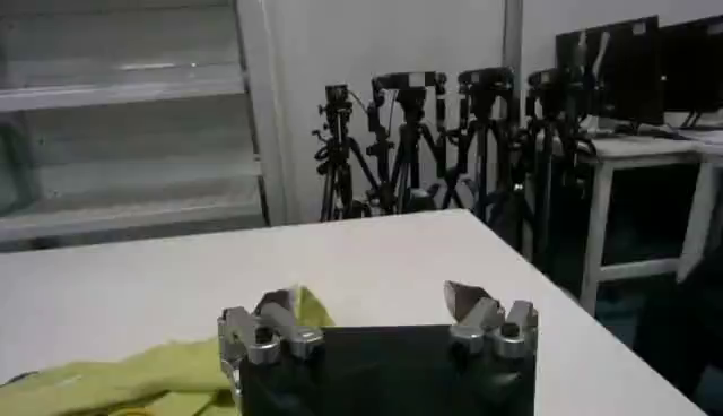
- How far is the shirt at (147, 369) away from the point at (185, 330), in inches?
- Roughly 2.8 in in a straight line.
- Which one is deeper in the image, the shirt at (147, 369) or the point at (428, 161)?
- The point at (428, 161), it's more distant.
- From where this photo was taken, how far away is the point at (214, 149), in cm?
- Around 146.7 cm.
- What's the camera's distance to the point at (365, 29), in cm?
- Its depth is about 161.9 cm.
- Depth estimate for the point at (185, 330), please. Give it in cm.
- Its depth is about 44.4 cm.
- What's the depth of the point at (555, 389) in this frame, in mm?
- 322 mm.
